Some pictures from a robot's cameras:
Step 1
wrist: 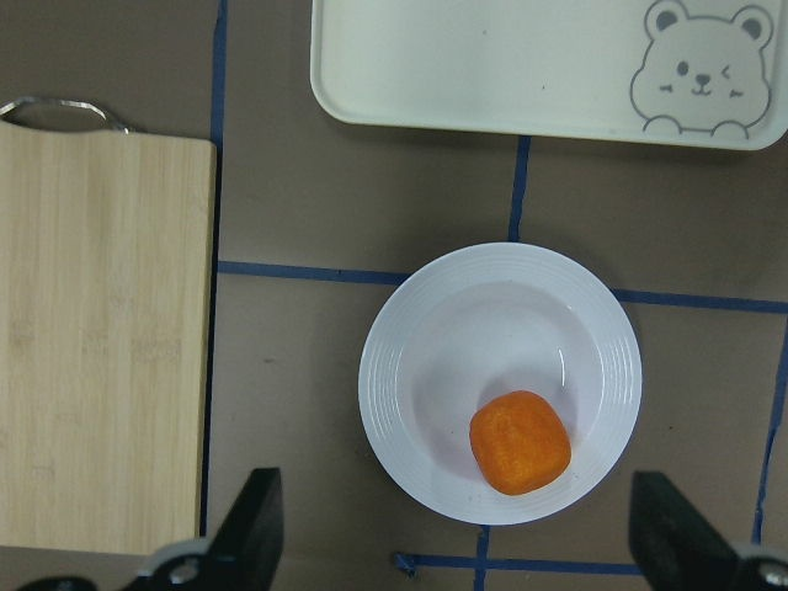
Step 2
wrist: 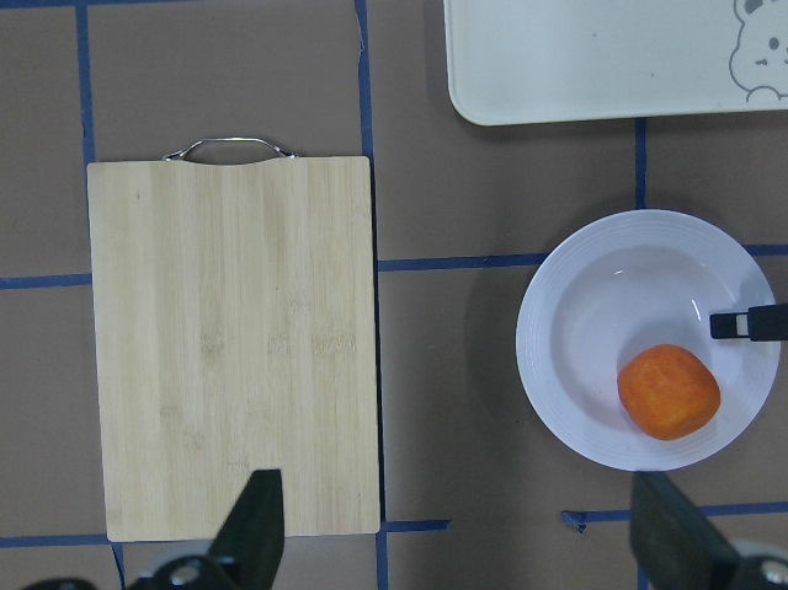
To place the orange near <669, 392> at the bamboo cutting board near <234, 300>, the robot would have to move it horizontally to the left in the image.
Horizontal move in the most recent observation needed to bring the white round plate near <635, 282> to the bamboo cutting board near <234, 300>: left.
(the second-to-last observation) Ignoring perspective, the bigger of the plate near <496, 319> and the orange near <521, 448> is the plate.
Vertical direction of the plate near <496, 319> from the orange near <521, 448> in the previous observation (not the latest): up
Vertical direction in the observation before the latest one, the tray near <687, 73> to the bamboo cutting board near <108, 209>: down.
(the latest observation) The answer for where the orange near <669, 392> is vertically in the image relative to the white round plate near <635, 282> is down.
